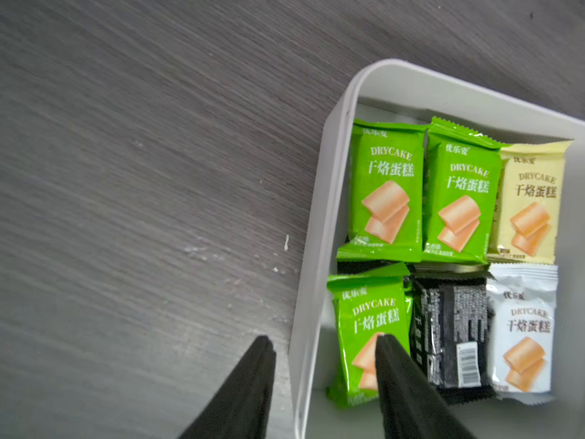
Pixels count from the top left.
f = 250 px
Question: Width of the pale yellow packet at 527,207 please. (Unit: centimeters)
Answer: Around 4.3cm.

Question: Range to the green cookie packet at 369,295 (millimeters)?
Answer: Around 140mm.

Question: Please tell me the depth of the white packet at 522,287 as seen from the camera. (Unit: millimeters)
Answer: Around 161mm.

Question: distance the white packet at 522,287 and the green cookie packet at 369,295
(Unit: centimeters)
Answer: Around 10.8cm.

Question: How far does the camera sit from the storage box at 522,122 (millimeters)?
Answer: Around 149mm.

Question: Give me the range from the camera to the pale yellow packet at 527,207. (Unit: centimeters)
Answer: Around 15.9cm.

